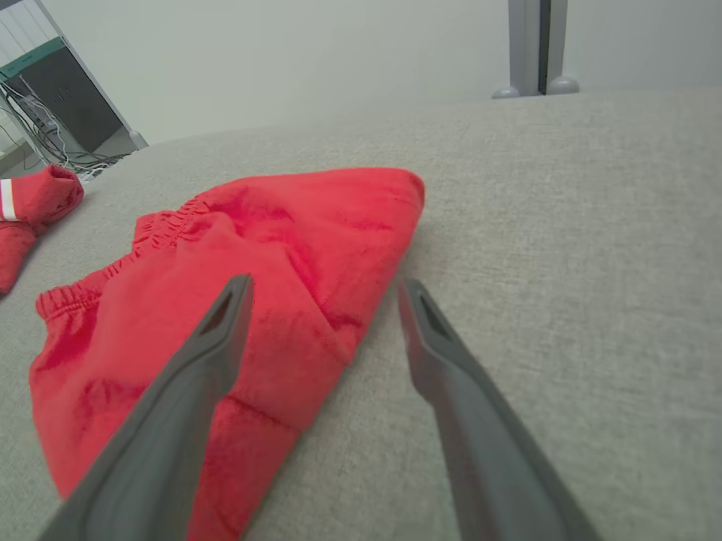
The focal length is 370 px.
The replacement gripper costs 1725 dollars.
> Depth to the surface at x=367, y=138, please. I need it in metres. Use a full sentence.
Judging by eye, the surface at x=367, y=138 is 0.285m from the camera.
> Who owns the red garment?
The photo doesn't show who owns it, so I can't tell.
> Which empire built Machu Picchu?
The Inca Empire
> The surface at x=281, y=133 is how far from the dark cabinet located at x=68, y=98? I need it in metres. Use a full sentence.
The actual distance between the dark cabinet located at x=68, y=98 and the surface at x=281, y=133 is close to 1.887m.
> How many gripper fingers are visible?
Two gripper fingers are visible.
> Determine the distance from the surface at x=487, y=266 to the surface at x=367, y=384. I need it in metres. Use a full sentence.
The estimated distance from the surface at x=367, y=384 to the surface at x=487, y=266 is 0.072m.
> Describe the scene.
A red piece of clothing with a gathered edge lies on a grey surface, with a gripper's fingers in front of it. Another red cloth item with a white stripe is at the left edge. Behind are a pale wall, a dark box-like object and some loose cables.
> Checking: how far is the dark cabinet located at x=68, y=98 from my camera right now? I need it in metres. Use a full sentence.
The depth at the dark cabinet located at x=68, y=98 is 1.555m.
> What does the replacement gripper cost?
1725 dollars
